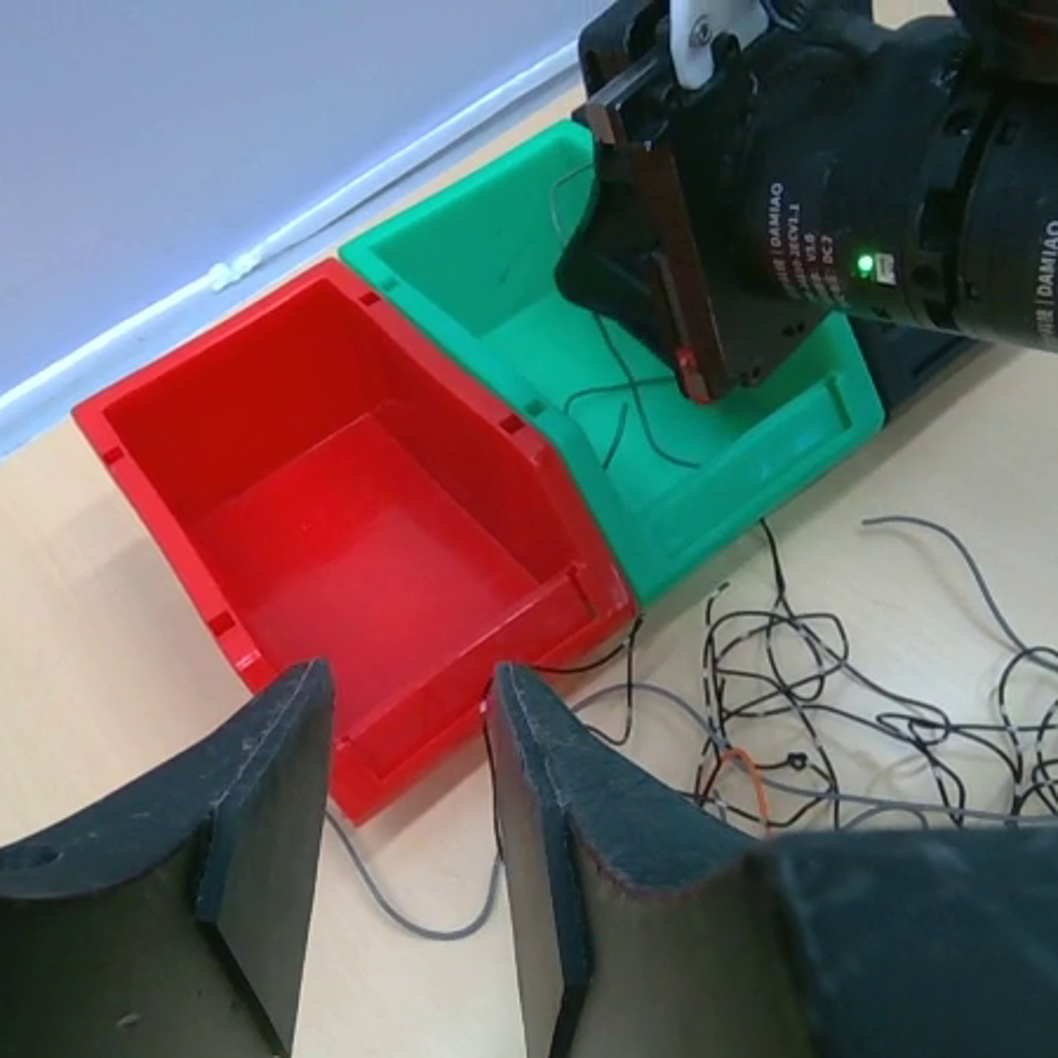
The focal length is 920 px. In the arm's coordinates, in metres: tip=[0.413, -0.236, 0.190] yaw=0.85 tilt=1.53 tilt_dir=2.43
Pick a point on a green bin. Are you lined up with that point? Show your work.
Green bin: pixel (469, 259)
Going straight down, the gripper lands at: (529, 953)
Offset right in the image ≈ -0.005 m
Offset up in the image ≈ 0.269 m
Image right, in the arm's axes = (cos(yaw), sin(yaw)) = (cos(0.85), sin(0.85)) = (0.660, 0.751)
Image up, in the arm's axes = (-sin(yaw), cos(yaw)) = (-0.751, 0.660)
Move = offset right * image right + offset up * image up = -0.005 * (0.660, 0.751) + 0.269 * (-0.751, 0.660) = (-0.205, 0.174) m
Target = tip + move = (0.413, -0.236) + (-0.205, 0.174) = (0.208, -0.062) m
Distance to move = sqrt((-0.205)^2 + 0.174^2) = 0.269 m
Lined up (within 0.02 m)? 0.269 >= 0.02, so no
